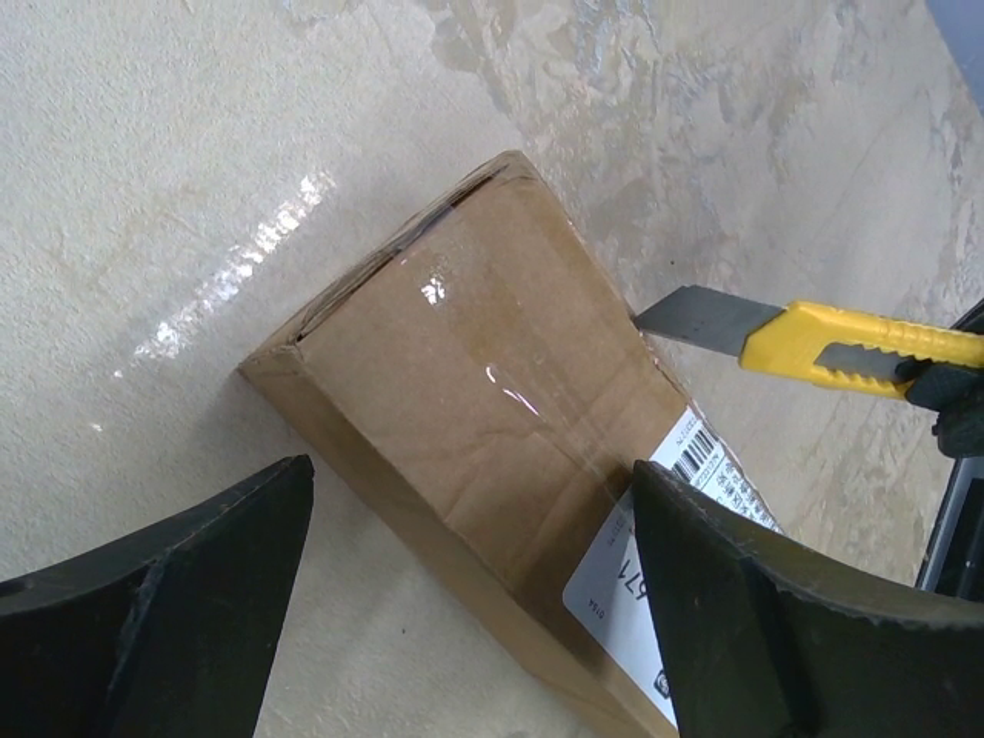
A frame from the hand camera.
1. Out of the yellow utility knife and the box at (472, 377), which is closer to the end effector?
the box
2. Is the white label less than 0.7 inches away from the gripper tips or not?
no
